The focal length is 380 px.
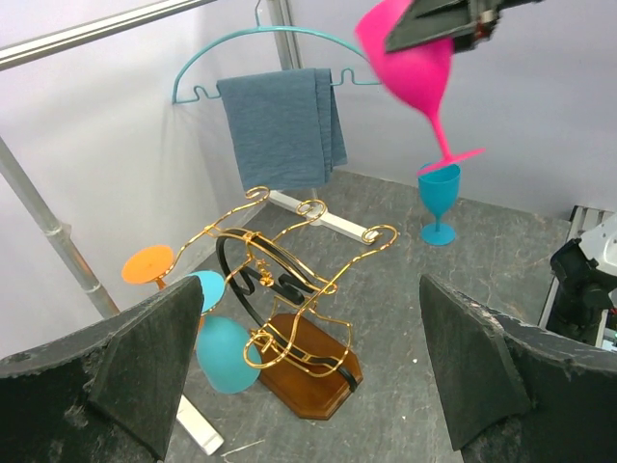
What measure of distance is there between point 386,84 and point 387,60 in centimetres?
2.3

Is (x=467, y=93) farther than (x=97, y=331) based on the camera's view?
Yes

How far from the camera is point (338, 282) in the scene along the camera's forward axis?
0.794m

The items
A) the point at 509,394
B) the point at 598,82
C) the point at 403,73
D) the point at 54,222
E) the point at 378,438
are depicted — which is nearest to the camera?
the point at 509,394

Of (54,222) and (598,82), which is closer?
(54,222)

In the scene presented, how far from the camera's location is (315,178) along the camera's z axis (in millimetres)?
780

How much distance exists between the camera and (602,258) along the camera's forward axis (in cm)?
51.8

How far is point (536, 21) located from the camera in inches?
26.32

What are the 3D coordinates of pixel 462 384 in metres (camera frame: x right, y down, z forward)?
(0.041, 0.043, 0.104)

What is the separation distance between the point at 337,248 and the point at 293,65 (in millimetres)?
518

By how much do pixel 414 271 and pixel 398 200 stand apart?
250 mm

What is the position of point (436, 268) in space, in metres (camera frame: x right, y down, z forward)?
(0.251, 0.078, 0.775)

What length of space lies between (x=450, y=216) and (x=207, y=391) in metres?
0.642

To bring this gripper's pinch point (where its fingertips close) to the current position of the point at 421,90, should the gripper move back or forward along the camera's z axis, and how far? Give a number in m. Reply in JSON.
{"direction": "forward", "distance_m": 0.220}

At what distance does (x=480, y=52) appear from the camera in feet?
2.470

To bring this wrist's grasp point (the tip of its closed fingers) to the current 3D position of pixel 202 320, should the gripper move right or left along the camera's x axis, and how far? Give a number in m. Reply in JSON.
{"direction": "left", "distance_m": 0.145}

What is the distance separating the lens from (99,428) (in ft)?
0.256

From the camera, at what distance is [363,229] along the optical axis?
34.60 inches

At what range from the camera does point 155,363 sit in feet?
0.345

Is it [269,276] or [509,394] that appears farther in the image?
[269,276]

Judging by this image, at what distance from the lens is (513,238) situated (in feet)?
2.633

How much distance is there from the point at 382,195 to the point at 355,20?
42.2cm

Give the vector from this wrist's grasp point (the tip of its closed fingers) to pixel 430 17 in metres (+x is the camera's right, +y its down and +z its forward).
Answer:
(0.107, -0.211, 0.187)

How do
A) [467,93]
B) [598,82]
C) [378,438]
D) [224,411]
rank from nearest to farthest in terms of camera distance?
[378,438], [224,411], [598,82], [467,93]

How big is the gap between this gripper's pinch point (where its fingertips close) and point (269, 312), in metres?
0.640

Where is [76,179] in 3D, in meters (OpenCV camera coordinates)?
(-0.413, -0.089, 0.647)
